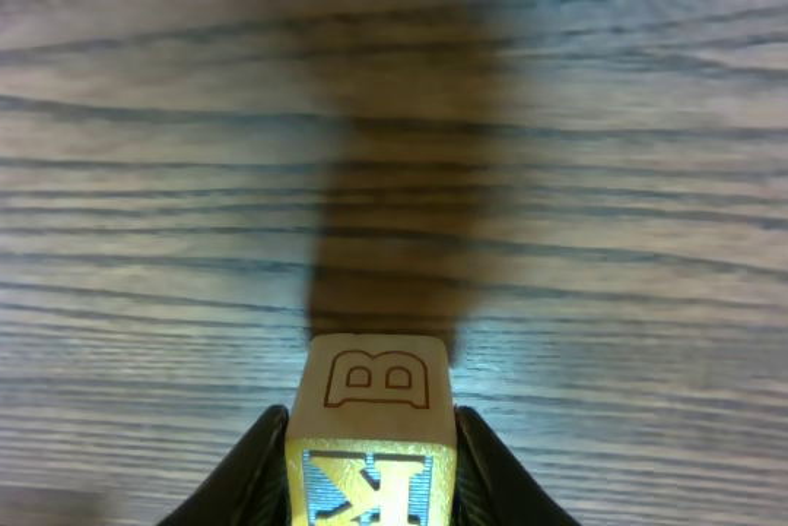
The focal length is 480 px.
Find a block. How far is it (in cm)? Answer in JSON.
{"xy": [371, 439], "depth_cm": 8.3}
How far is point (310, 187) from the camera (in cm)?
9.4
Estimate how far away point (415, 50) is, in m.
0.082
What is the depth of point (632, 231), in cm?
9.2
